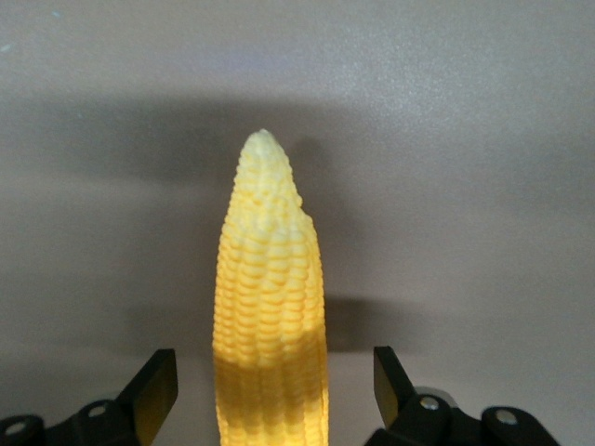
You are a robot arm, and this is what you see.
Query: From this vantage point, how far off is the surface at (359, 203)? Roughly is fine. Tell me briefly.
Result: Approximately 6 in.
Query: Please report the distance between the lens and the surface at (367, 334). Roughly is fine. Tell me briefly.
Result: Approximately 6 in.
Query: The surface at (117, 187) farther than the surface at (264, 385) by? Roughly is fine. Tell me briefly.
Result: Something like 1 in.
Query: Where along the depth axis is the surface at (187, 260), counting from the camera? Roughly is fine. Tell me briefly.
Result: Roughly 6 in.
Query: How far does the camera sit from the surface at (191, 312)? Roughly is fine. Tell me briefly.
Result: 6 in from the camera.
Query: Find the depth of the surface at (59, 232). Roughly is fine. Tell me briefly.
Result: Roughly 6 in from the viewpoint.
Query: distance from the surface at (117, 187) to the surface at (359, 203)? Roughly is fine. Tell me briefly.
Result: Close to 4 in.
